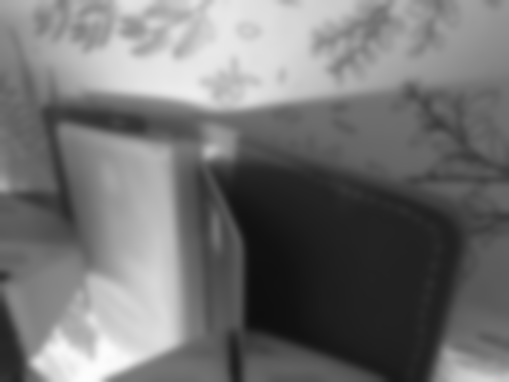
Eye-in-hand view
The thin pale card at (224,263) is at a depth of ten centimetres.
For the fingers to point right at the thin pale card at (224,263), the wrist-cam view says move up.
